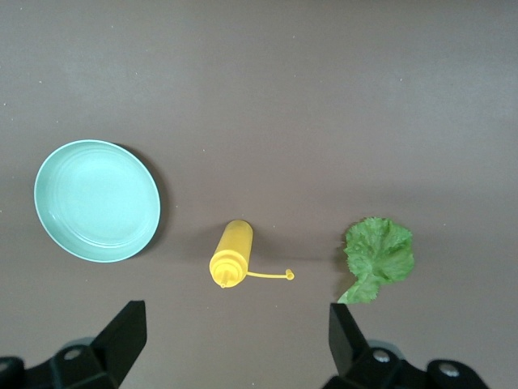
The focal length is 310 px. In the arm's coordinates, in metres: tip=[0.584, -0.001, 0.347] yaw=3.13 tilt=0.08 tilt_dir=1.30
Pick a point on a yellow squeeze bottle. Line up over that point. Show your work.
Yellow squeeze bottle: at (231, 258)
Going straight down, the gripper lands at: (256, 191)
Gap right in the image ≈ -0.027 m
Gap up in the image ≈ -0.055 m
Image right, in the arm's axes = (cos(yaw), sin(yaw)) = (cos(3.13), sin(3.13)) = (-1.000, 0.012)
Image up, in the arm's axes = (-sin(yaw), cos(yaw)) = (-0.012, -1.000)
Move = gap right × image right + gap up × image up = -0.027 × (-1.000, 0.012) + (-0.055) × (-0.012, -1.000) = (0.028, 0.055) m
New position = tip + move = (0.584, -0.001) + (0.028, 0.055) = (0.612, 0.054) m
Distance to move = √(0.028² + 0.055²) = 0.062 m
Lined up to begin with (within 0.02 m)? 0.062 ≥ 0.02, so no
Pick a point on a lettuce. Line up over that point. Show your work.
Lettuce: at (378, 250)
Going straight down, the gripper lands at: (256, 191)
Gap right in the image ≈ 0.200 m
Gap up in the image ≈ -0.100 m
Image right, in the arm's axes = (cos(yaw), sin(yaw)) = (cos(3.13), sin(3.13)) = (-1.000, 0.012)
Image up, in the arm's axes = (-sin(yaw), cos(yaw)) = (-0.012, -1.000)
Move = gap right × image right + gap up × image up = 0.200 × (-1.000, 0.012) + (-0.100) × (-0.012, -1.000) = (-0.199, 0.102) m
New position = tip + move = (0.584, -0.001) + (-0.199, 0.102) = (0.385, 0.101) m
Distance to move = √((-0.199)² + 0.102²) = 0.224 m
Lined up to begin with (within 0.02 m)? 0.224 ≥ 0.02, so no
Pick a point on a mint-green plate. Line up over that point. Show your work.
Mint-green plate: at (98, 200)
Going straight down, the gripper lands at: (256, 191)
Gap right in the image ≈ -0.256 m
Gap up in the image ≈ -0.012 m
Image right, in the arm's axes = (cos(yaw), sin(yaw)) = (cos(3.13), sin(3.13)) = (-1.000, 0.012)
Image up, in the arm's axes = (-sin(yaw), cos(yaw)) = (-0.012, -1.000)
Move = gap right × image right + gap up × image up = -0.256 × (-1.000, 0.012) + (-0.012) × (-0.012, -1.000) = (0.256, 0.009) m
New position = tip + move = (0.584, -0.001) + (0.256, 0.009) = (0.840, 0.008) m
Distance to move = √(0.256² + 0.009²) = 0.256 m
Lined up to begin with (within 0.02 m)? 0.256 ≥ 0.02, so no
